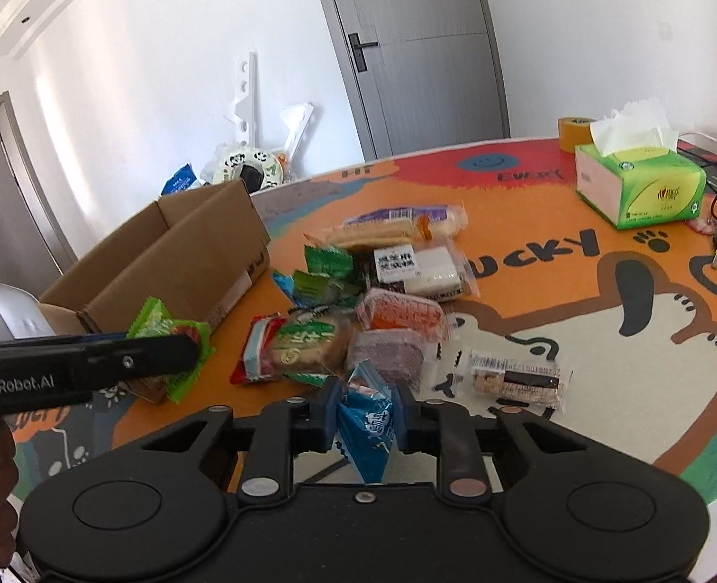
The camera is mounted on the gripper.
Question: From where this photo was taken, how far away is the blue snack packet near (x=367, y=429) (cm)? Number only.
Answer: 11.7

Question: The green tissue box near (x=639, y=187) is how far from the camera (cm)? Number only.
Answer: 23.9

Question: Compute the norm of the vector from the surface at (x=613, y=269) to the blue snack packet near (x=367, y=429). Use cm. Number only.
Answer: 24.5

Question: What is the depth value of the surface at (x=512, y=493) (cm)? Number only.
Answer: 5.2

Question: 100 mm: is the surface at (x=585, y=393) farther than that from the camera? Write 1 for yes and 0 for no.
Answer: 1

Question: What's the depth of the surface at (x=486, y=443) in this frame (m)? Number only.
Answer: 0.085

